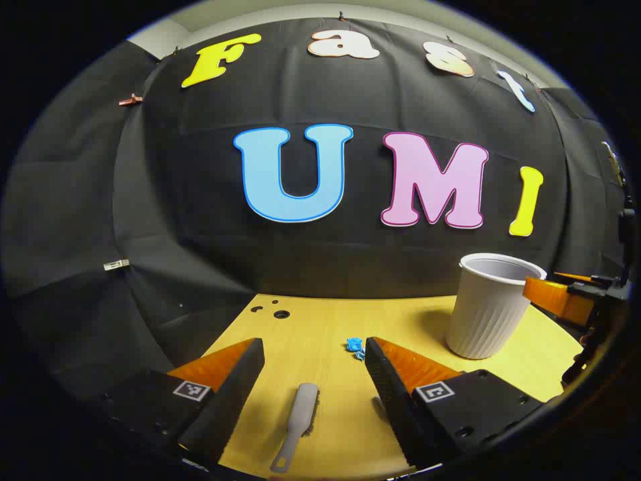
### The garbage bin at x=487, y=306 to the tabletop at x=316, y=327, how far? Measure in cm.
It comes to 46.9 centimeters.

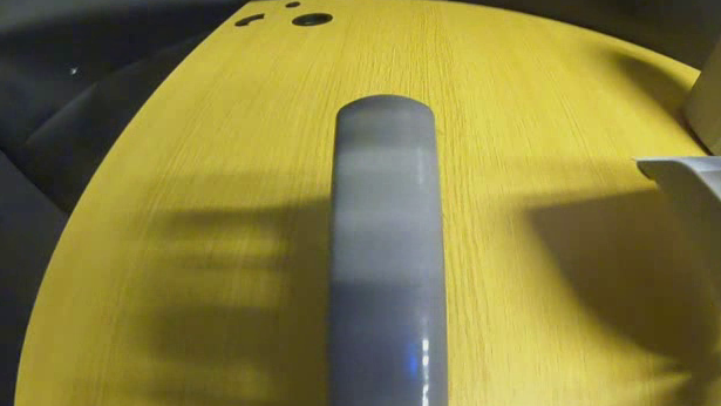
### The point at x=476, y=51 to the broom at x=387, y=283, how far? Measure in cm.
It comes to 40.5 centimeters.

